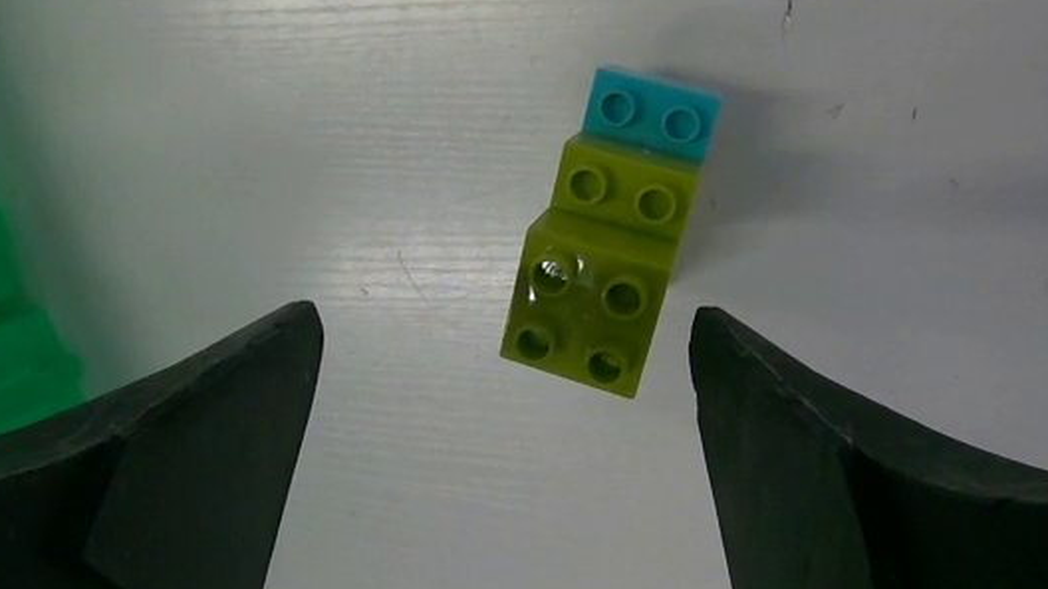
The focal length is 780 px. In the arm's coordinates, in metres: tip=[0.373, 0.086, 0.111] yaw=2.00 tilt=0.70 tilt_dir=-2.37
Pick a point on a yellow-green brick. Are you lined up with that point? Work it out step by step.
Yellow-green brick: pixel (604, 282)
Where the gripper would land if lowered vertically: (529, 295)
Offset right in the image ≈ 0.016 m
Offset up in the image ≈ 0.004 m
Image right, in the arm's axes = (cos(yaw), sin(yaw)) = (cos(2.00), sin(2.00)) = (-0.416, 0.909)
Image up, in the arm's axes = (-sin(yaw), cos(yaw)) = (-0.909, -0.416)
Move = offset right × image right + offset up × image up = 0.016 × (-0.416, 0.909) + 0.004 × (-0.909, -0.416) = (-0.010, 0.013) m
New position = tip + move = (0.373, 0.086) + (-0.010, 0.013) = (0.363, 0.099) m
Distance to move = √((-0.010)² + 0.013²) = 0.016 m
Lined up (within 0.02 m)? 0.016 < 0.02, so yes
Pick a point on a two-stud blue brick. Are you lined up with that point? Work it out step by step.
Two-stud blue brick: pixel (657, 110)
Where the gripper would land if lowered vertically: (529, 295)
Offset right in the image ≈ 0.021 m
Offset up in the image ≈ 0.037 m
Image right, in the arm's axes = (cos(yaw), sin(yaw)) = (cos(2.00), sin(2.00)) = (-0.416, 0.909)
Image up, in the arm's axes = (-sin(yaw), cos(yaw)) = (-0.909, -0.416)
Move = offset right × image right + offset up × image up = 0.021 × (-0.416, 0.909) + 0.037 × (-0.909, -0.416) = (-0.042, 0.004) m
New position = tip + move = (0.373, 0.086) + (-0.042, 0.004) = (0.331, 0.090) m
Distance to move = √((-0.042)² + 0.004²) = 0.042 m
Lined up (within 0.02 m)? 0.042 ≥ 0.02, so no
